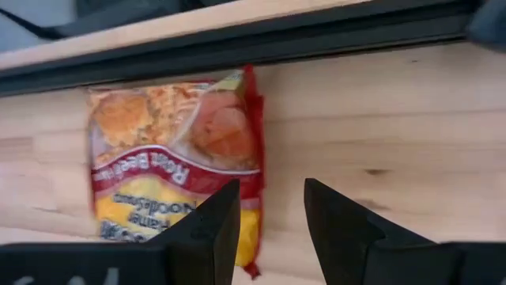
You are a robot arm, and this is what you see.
how far to strafe and how far to raise or lower to aim at the red Maruchan noodle packet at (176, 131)
Say it as you would aloud.

two inches to the left / zero inches up

Tell me whether the jaws would still fall short of the red Maruchan noodle packet once pushed 0.8 inches along their axis. (yes/no)

yes

